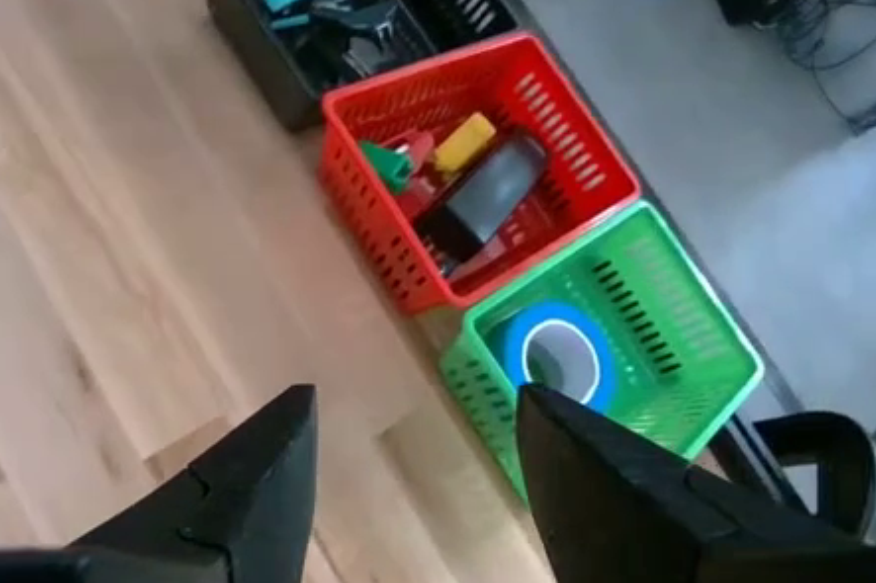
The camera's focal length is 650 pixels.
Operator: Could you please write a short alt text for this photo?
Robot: A robot gripper hovers over a wooden surface near a row of plastic baskets holding various items.
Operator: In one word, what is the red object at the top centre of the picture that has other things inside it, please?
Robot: Basket
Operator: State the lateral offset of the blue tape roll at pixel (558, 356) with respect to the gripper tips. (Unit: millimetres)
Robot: Right: 77 millimetres
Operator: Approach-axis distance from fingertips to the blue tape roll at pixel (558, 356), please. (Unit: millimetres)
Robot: 169 millimetres
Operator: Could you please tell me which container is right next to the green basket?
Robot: The red basket
